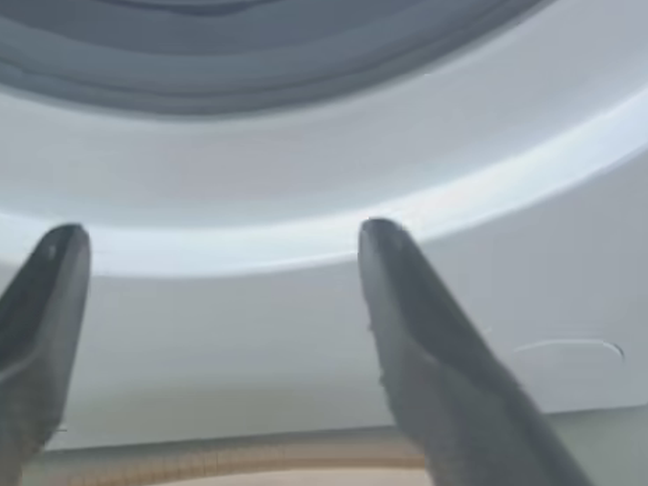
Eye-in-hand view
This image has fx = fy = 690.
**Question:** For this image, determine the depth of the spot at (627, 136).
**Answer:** 0.294m, roughly.

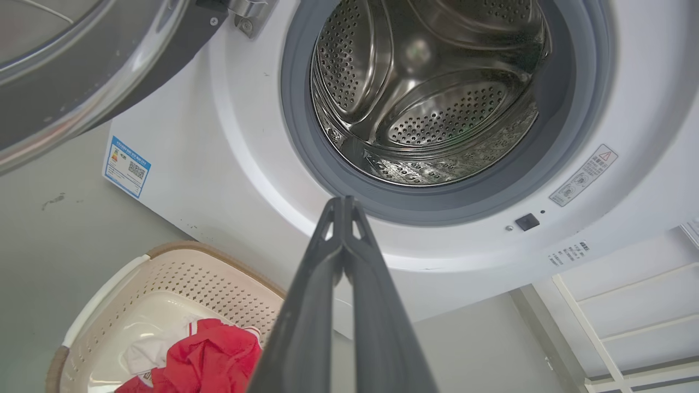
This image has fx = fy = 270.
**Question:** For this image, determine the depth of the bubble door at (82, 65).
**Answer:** 0.152m, roughly.

